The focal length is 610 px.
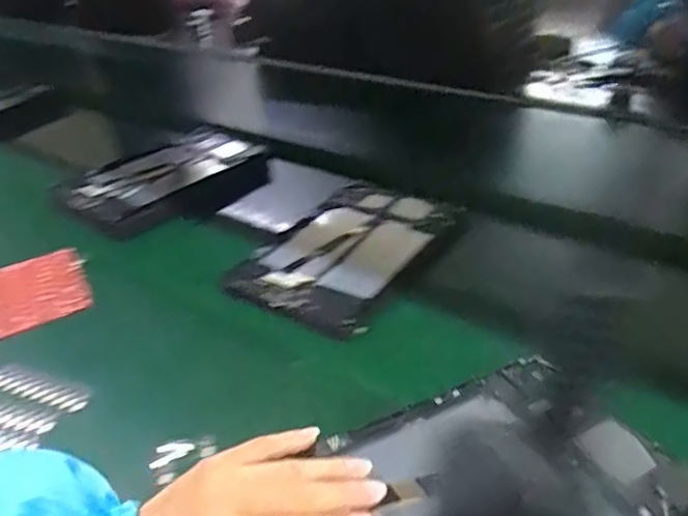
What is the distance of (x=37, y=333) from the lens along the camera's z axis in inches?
22.23

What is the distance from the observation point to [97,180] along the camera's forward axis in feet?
2.629

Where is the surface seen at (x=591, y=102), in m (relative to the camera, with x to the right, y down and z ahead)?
(0.408, -0.257, 1.012)

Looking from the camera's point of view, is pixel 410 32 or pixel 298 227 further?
pixel 410 32

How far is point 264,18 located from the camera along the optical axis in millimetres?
1422

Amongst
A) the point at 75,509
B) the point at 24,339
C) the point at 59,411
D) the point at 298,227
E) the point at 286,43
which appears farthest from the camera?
the point at 286,43

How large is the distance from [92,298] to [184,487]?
12.64 inches

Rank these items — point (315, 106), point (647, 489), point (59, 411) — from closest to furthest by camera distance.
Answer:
point (647, 489) → point (59, 411) → point (315, 106)

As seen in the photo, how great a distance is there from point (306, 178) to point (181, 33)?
3.053ft

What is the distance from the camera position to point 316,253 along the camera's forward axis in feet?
2.070

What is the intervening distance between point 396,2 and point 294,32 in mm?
240

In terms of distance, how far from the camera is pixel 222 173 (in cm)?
79.4

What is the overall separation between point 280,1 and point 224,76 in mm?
235

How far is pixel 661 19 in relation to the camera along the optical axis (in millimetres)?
1083

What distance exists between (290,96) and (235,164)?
0.483 meters

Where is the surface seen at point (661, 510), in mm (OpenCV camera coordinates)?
(177, 140, 342)

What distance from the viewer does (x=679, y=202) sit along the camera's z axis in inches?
38.94

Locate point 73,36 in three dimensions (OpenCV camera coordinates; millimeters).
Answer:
(-759, -620, 1721)

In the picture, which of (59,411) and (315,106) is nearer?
(59,411)

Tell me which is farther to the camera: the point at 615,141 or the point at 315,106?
the point at 315,106

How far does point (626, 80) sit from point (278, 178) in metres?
0.593

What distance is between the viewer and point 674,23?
106.6 cm

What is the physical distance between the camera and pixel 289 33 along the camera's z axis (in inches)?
55.96
